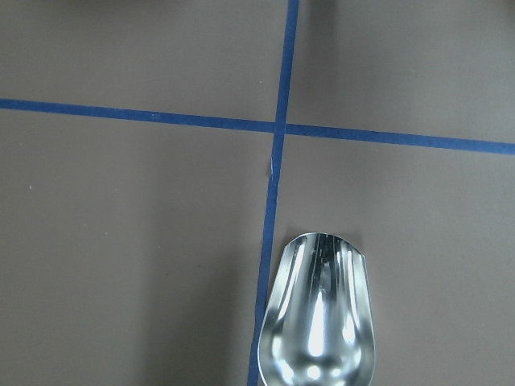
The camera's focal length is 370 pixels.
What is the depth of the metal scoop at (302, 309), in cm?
32.7
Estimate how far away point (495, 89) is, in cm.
33.3
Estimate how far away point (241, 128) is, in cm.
35.2
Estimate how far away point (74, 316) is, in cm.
36.7
